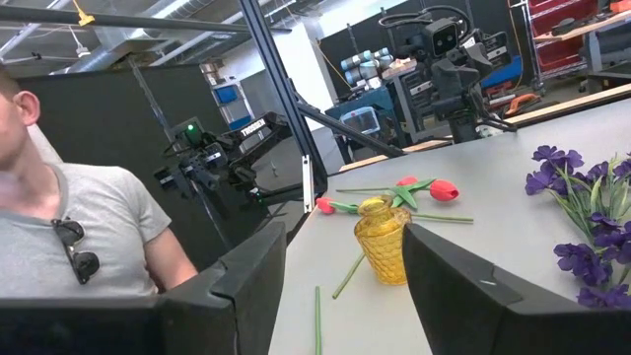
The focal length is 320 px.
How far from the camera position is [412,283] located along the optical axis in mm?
96

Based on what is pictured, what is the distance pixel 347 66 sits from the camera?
263.4 centimetres

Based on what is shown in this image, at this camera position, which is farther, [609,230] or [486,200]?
[486,200]

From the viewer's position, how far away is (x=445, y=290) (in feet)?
0.25

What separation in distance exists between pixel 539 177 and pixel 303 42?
13.826ft

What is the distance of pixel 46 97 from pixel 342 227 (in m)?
2.01

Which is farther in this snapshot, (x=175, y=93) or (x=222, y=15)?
(x=222, y=15)

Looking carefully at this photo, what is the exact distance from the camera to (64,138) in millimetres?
1781

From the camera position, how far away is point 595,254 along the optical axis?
10.61 inches

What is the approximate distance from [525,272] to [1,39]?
4117 millimetres

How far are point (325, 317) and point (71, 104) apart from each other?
7.080ft

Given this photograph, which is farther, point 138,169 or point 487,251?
point 138,169

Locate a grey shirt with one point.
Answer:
[89,227]

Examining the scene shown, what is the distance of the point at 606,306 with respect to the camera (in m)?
0.25

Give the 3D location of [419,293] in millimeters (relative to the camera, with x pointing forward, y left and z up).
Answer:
(92, -30, -33)

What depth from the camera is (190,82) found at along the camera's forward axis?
2818mm

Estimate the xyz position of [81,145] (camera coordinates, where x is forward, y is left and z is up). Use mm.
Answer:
(1854, 1387, 198)

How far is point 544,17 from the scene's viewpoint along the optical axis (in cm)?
332.0
